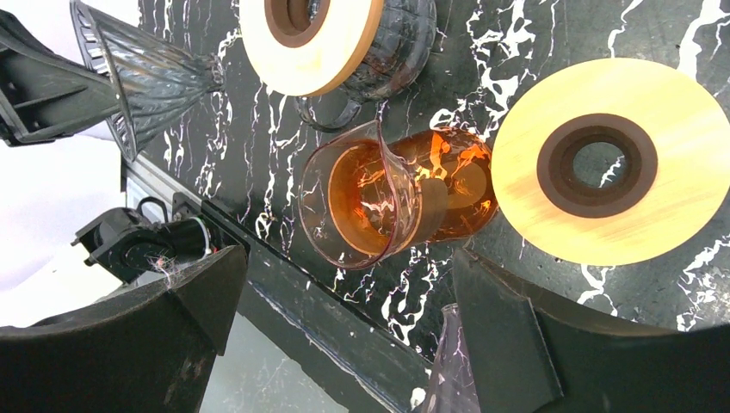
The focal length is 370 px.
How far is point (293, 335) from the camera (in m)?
0.461
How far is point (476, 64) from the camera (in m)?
0.275
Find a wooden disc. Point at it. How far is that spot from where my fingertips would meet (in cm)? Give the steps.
Where the fingertips would meet: pixel (345, 254), depth ≈ 14.9 cm
Wooden disc: pixel (637, 92), depth ≈ 19.8 cm
Ahead = object depth - fingertip depth = 19.8 - 14.9 = 4.9 cm
Right of the fingertips ≈ 15.4 cm
Down from the fingertips ≈ -8.1 cm
Straight-line distance = √(ahead² + right² + down²) = √(4.9² + 15.4² + (-8.1)²) = 18.1 cm
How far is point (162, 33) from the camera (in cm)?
55.1
